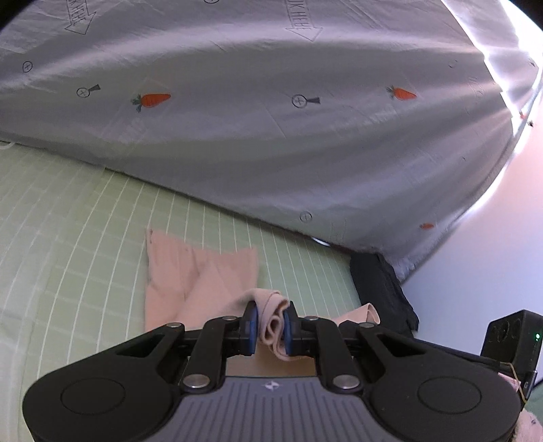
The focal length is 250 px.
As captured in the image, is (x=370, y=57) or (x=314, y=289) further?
(x=314, y=289)

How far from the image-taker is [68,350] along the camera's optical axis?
0.221 meters

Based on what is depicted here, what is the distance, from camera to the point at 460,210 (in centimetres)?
66.8

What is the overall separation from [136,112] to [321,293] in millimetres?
582

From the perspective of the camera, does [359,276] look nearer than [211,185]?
No

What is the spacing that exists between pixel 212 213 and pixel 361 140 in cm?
37.8

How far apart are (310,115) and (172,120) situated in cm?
26.7

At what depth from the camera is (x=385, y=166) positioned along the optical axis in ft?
1.792

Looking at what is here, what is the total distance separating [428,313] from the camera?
0.719 metres

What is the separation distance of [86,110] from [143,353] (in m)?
0.506

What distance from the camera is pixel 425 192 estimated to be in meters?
0.601

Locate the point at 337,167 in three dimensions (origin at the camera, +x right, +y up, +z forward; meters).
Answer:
(0.153, 0.180, 0.547)

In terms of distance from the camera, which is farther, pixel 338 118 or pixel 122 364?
pixel 338 118

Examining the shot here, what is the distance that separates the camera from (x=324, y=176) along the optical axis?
0.564m

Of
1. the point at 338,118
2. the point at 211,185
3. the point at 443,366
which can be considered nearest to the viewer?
the point at 443,366

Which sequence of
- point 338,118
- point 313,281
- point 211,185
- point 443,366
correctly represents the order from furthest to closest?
point 313,281
point 211,185
point 338,118
point 443,366

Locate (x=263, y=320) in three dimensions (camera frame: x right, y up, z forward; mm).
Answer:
(-4, -38, 124)

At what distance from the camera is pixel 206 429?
0.043m

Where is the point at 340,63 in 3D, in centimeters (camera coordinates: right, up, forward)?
(12.9, 33.6, 36.6)

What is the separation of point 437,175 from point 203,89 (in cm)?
60.5

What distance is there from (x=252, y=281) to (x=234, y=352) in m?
0.371

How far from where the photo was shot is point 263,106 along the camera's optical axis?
1.387 feet

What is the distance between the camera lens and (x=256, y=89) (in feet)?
1.302
